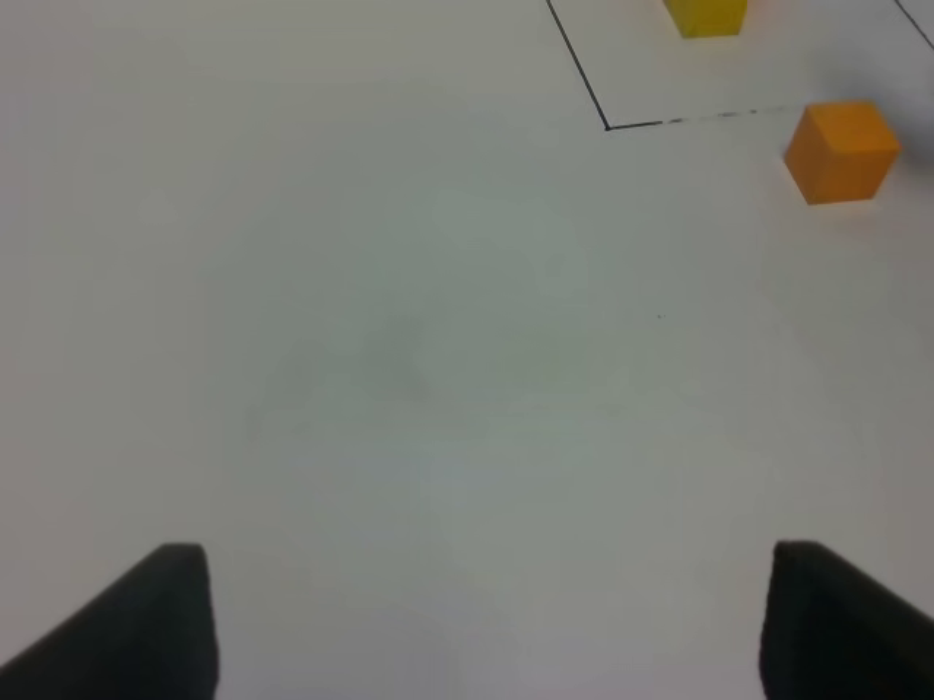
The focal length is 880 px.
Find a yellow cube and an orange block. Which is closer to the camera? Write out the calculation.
Yellow cube: at (721, 21), depth: about 57.6 cm
Orange block: at (844, 149), depth: about 46.3 cm
Depths: 46.3 < 57.6
Answer: orange block
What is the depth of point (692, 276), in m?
0.461
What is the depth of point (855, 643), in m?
0.098
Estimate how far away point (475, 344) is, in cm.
43.5
